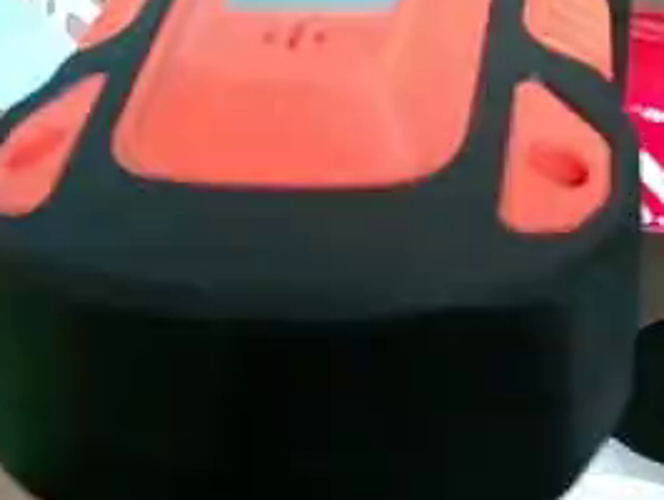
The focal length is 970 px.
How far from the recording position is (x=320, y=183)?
7.6cm

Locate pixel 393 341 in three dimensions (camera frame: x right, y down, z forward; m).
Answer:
(0.004, 0.006, 0.069)

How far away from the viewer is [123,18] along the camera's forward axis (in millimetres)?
99

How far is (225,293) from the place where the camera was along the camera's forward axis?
7.0 cm

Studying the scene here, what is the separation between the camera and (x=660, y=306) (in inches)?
55.54

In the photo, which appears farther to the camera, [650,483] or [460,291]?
[650,483]

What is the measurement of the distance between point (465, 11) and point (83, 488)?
54 millimetres

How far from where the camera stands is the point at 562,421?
0.244ft

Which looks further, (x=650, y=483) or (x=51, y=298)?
(x=650, y=483)

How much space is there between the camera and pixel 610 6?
0.328 ft

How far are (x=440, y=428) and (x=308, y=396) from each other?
0.40 inches

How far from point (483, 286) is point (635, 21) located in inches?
7.52

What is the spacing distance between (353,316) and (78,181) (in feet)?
0.088

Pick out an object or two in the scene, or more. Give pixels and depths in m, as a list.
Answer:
- barcode scanner [335,101]: 0.081 m

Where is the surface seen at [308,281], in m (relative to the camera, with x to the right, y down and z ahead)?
(-0.002, 0.002, 0.070)

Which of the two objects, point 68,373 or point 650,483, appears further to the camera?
point 650,483

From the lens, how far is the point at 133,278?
0.072 meters

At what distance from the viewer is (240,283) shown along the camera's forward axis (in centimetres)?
7.1
